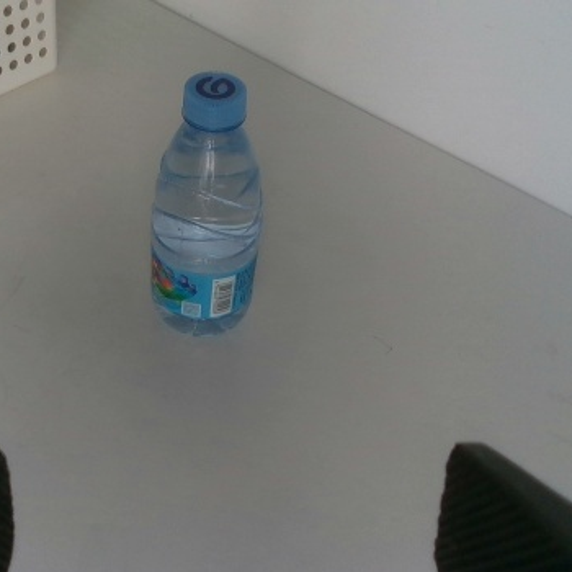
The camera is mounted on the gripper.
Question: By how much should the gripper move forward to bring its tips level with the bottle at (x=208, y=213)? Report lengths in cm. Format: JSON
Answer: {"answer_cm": 28.8}

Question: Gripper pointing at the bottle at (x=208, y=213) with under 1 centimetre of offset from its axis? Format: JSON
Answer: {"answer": false}

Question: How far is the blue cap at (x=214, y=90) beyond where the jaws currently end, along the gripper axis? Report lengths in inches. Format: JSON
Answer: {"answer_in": 11.2}

